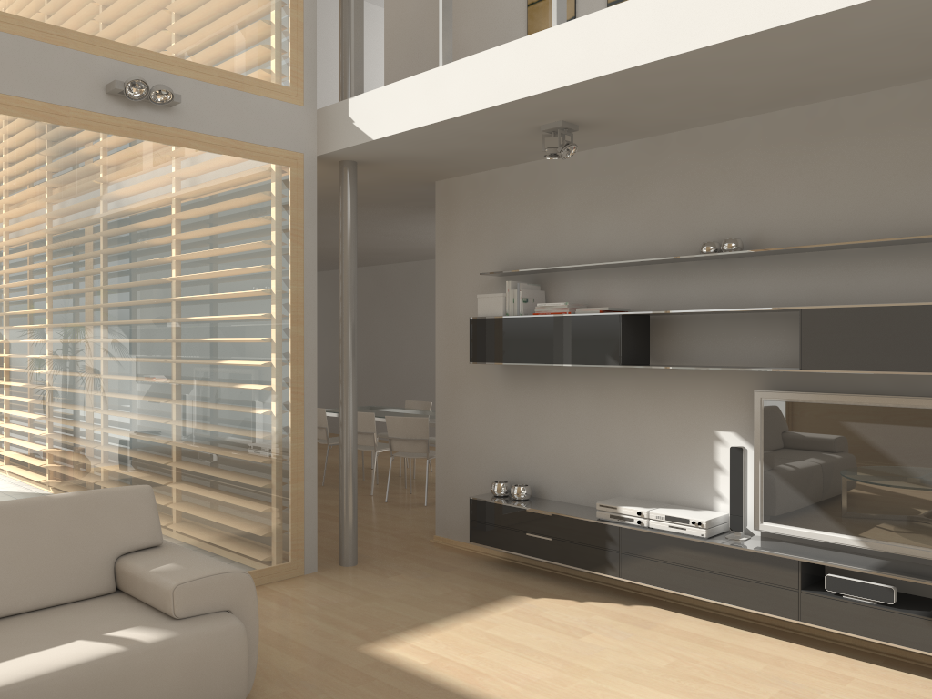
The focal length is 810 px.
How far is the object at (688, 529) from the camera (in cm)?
443.1
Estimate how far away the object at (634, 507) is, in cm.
467.6
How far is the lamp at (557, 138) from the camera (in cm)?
449.5
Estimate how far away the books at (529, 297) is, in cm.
522.2
